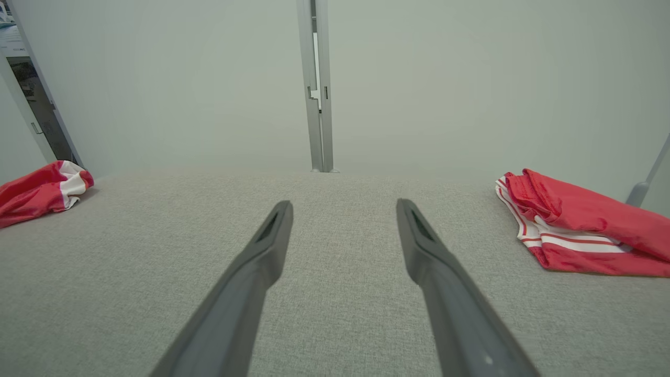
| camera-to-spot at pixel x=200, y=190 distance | 46.2 centimeters. |
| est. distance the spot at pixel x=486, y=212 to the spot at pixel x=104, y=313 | 47.0 centimeters. |
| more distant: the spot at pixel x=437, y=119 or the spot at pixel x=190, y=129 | The spot at pixel x=190, y=129. |
